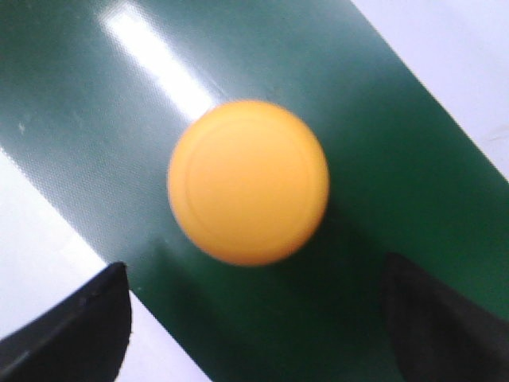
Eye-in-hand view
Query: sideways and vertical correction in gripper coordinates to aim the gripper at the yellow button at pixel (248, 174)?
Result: Aligning the claw with the yellow button at pixel (248, 174) in the gripper's frame takes 4 millimeters left and 34 millimeters up.
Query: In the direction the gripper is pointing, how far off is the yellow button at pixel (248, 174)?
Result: Moving straight along its axis, the tool tip reaches the level of the yellow button at pixel (248, 174) after 5 millimeters.
